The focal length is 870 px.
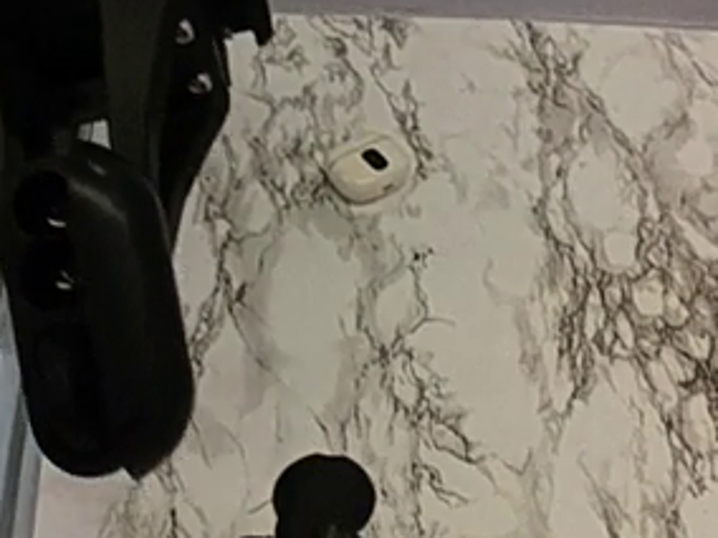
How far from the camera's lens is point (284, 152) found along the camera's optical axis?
1.946 feet

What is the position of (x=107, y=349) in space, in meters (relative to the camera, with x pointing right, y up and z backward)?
(-0.046, -0.016, -0.157)

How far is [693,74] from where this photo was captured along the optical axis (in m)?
0.698

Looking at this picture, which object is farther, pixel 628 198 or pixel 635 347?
pixel 628 198

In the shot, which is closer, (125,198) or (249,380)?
(125,198)

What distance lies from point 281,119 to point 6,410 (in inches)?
11.11

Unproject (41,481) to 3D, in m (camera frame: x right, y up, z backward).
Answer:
(-0.163, -0.115, -0.429)

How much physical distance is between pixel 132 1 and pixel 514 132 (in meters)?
0.473

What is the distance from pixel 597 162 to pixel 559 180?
0.037m

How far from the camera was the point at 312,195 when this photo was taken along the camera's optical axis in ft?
1.874

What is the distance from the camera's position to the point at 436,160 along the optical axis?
602 mm

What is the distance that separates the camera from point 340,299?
20.57 inches

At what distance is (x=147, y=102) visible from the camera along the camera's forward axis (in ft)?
0.609

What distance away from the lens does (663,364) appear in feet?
1.692

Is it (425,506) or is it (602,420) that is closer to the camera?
(425,506)

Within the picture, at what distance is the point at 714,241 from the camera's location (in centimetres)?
58.3

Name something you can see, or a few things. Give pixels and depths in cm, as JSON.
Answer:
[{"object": "case", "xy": [107, 327], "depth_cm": 15.6}, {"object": "bud", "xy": [322, 493], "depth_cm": 10.0}]

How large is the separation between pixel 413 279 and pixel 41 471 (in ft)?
0.810
